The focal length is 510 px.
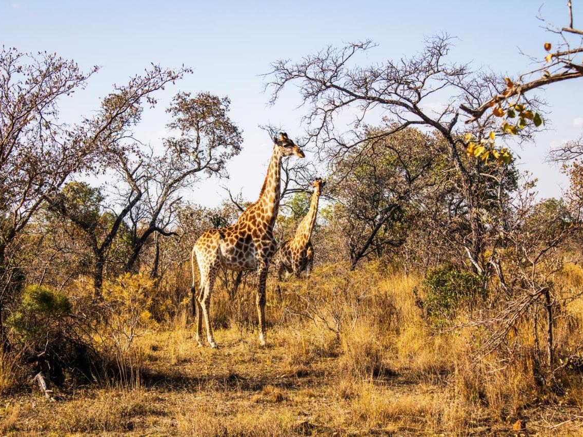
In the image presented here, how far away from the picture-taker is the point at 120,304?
30.3 ft

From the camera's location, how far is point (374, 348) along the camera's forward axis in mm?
7636

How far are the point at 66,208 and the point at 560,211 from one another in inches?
381

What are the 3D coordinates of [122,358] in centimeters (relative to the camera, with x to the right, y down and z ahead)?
(-237, 197, 715)

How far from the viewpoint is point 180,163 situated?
13.0 metres

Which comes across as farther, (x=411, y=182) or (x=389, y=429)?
(x=411, y=182)

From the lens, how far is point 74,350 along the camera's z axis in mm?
7146

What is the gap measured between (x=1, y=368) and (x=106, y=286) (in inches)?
125

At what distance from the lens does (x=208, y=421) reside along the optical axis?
5204 millimetres

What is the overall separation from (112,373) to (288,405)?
8.75 feet

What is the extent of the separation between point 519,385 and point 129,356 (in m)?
5.00

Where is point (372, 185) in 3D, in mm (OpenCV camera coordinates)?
(2325, -956, 14639)

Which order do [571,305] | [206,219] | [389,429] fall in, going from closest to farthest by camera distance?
[389,429]
[571,305]
[206,219]

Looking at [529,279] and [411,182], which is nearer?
[529,279]

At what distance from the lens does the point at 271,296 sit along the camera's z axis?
11977mm

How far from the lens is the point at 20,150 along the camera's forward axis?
687 centimetres

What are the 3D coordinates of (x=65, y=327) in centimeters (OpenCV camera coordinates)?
(-312, 150, 706)

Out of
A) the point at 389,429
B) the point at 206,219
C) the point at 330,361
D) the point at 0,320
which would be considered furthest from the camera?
the point at 206,219

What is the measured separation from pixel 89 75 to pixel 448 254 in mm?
7577

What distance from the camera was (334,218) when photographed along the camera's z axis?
1576 cm

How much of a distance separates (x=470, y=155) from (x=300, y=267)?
23.8 feet

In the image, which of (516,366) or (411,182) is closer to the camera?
(516,366)

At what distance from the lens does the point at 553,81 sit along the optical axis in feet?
10.5
